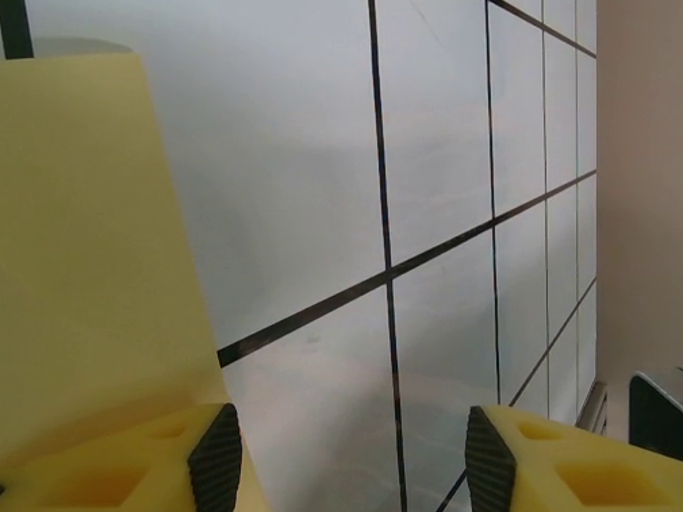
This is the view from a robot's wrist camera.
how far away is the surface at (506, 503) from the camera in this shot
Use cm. 7.5 cm or so.
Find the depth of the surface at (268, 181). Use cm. That's 11.8 cm.
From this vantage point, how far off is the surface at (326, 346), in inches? It's 5.5 in away.
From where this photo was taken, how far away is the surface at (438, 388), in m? Depth: 0.202 m.
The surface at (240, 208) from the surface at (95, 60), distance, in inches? Around 1.6 in, point to point.
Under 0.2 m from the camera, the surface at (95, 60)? yes
